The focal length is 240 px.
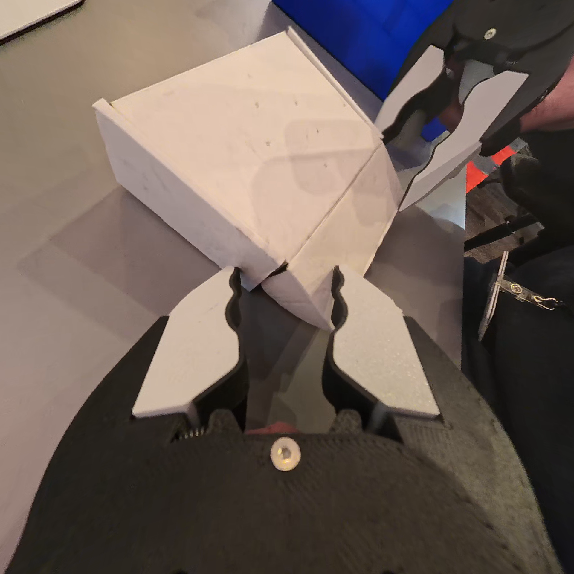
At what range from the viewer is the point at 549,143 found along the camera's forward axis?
0.238m

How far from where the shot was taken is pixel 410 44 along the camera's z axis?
10.41 inches

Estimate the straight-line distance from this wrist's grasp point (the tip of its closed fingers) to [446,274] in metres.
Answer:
0.211

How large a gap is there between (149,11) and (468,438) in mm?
341

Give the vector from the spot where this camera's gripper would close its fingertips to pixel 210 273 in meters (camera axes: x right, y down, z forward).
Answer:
(-0.050, 0.002, 0.014)

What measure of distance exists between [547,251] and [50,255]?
1.659 ft

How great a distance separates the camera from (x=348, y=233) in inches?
6.19

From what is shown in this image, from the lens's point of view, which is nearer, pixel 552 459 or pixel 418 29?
pixel 552 459

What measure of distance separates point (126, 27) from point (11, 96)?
0.110m

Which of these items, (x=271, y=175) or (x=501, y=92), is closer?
(x=271, y=175)

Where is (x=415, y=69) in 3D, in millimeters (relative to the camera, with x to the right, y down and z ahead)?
(101, -171, 189)

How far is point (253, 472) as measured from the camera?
4.6 centimetres

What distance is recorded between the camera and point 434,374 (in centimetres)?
6.9

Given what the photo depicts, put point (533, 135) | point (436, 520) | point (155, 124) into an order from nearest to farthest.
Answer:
point (436, 520) < point (155, 124) < point (533, 135)

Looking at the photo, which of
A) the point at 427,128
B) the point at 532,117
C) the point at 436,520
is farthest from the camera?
the point at 427,128

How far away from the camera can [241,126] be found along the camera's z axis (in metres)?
0.131

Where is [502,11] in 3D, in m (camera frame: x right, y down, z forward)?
(0.138, -0.177, 0.155)

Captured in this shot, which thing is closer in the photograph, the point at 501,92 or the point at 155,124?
the point at 155,124

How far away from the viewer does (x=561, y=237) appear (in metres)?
0.284

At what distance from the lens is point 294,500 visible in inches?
1.69

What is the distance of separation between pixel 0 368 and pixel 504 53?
0.330 metres

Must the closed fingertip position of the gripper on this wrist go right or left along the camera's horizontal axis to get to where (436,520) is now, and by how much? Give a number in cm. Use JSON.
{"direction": "right", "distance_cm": 2.5}

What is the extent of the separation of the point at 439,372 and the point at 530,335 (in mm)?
226

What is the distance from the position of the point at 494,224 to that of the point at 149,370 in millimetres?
2556

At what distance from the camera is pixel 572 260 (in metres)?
0.227

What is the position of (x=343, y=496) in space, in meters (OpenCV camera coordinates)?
(0.010, 0.038, 0.043)

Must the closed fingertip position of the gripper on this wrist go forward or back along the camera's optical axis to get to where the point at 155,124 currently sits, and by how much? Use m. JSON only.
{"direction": "back", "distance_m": 0.033}
